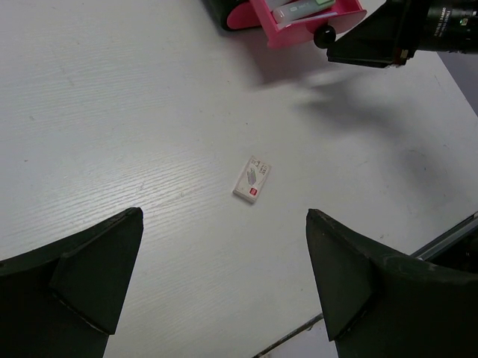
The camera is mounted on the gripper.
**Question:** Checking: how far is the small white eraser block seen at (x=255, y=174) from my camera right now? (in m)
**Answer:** 0.381m

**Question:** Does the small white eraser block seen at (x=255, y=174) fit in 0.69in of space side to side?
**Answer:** No

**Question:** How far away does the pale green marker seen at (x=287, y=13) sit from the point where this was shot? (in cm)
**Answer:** 39.9cm

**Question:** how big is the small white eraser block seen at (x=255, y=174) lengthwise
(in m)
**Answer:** 0.057m

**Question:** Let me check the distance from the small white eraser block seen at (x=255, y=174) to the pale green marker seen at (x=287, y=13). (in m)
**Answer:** 0.229m

